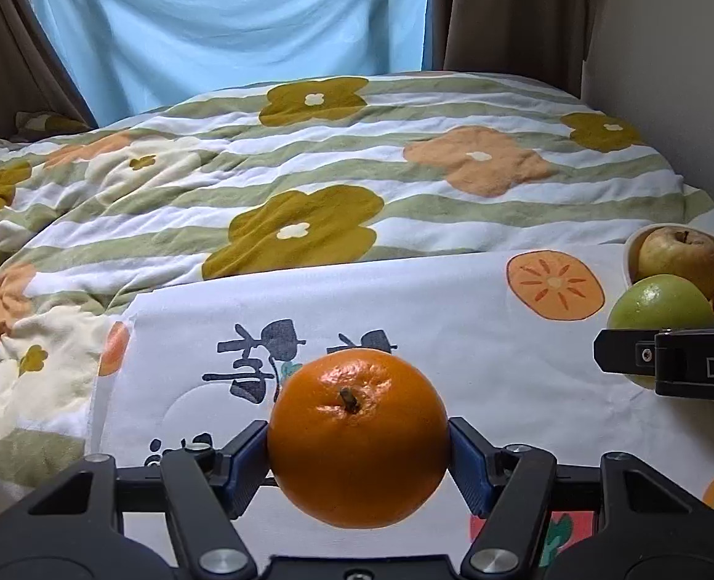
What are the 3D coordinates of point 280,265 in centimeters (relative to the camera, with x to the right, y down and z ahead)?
(-10.7, -3.6, 64.2)

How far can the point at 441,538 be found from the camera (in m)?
0.21

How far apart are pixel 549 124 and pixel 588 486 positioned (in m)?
1.07

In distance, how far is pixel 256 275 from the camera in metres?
0.36

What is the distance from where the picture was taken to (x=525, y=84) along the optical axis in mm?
1192

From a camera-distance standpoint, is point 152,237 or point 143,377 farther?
point 152,237

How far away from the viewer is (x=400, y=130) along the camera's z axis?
946mm

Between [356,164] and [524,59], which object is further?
[524,59]

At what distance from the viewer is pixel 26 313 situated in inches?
24.49

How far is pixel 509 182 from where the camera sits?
792mm

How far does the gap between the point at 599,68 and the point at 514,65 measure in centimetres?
28.6

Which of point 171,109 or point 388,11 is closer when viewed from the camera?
point 171,109

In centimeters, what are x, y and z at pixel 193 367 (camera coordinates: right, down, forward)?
(-11.2, 5.2, 29.6)

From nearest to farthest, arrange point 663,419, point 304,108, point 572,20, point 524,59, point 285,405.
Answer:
point 285,405 < point 663,419 < point 304,108 < point 572,20 < point 524,59

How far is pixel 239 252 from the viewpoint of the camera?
68.2cm

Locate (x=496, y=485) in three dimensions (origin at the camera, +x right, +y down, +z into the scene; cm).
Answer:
(3.1, 4.3, 9.3)

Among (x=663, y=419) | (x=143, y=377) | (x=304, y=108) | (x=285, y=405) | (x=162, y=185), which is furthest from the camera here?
(x=304, y=108)

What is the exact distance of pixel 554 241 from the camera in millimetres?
670

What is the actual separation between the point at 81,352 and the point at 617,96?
1.49 metres

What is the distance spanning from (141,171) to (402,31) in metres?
1.01

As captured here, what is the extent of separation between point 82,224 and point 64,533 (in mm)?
901

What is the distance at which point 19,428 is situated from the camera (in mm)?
446

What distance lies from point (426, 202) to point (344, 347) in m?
0.48
